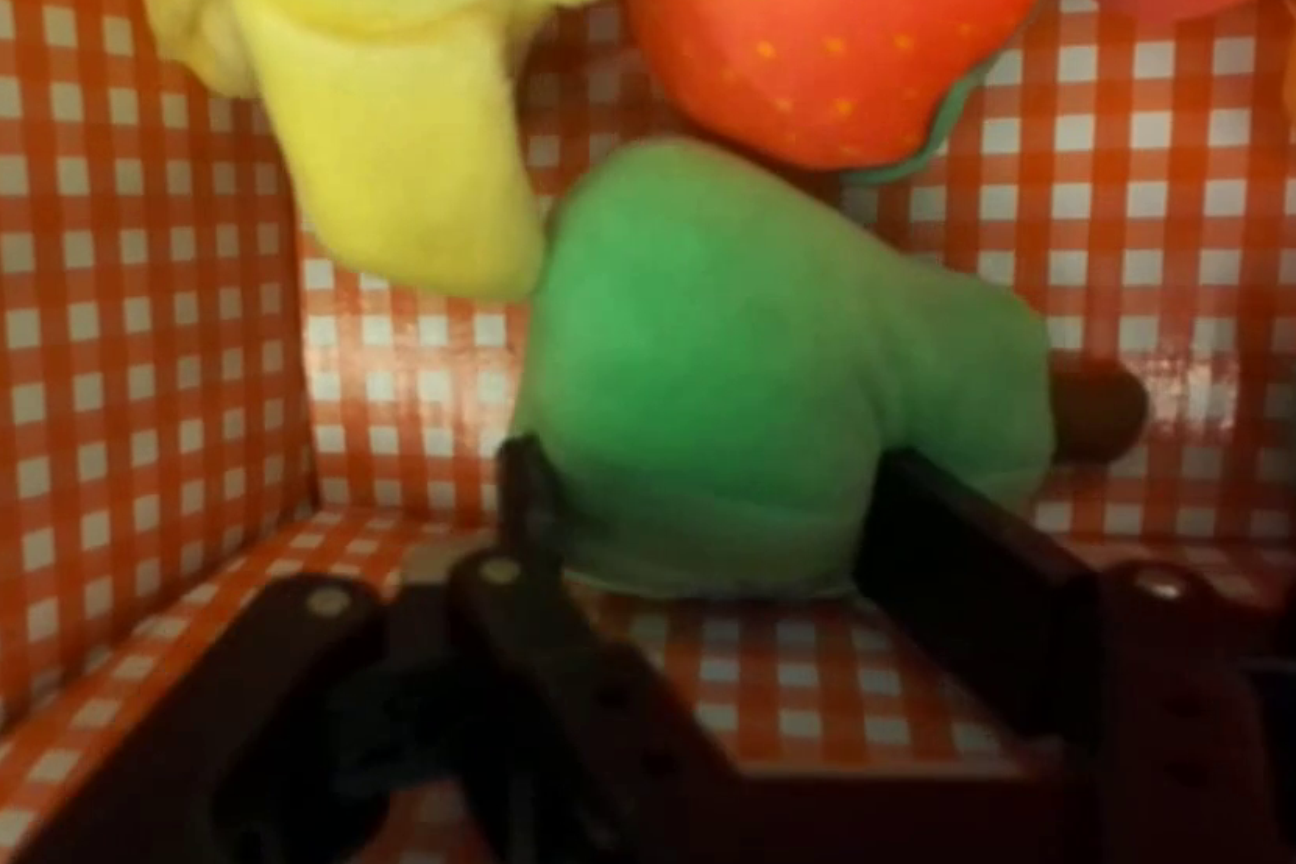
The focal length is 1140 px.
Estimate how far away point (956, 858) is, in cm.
8.7
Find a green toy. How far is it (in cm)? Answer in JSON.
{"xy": [757, 350], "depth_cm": 15.1}
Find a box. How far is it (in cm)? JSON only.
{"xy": [105, 417], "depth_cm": 17.3}
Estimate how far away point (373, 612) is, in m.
0.117
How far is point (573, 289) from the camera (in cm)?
15.9
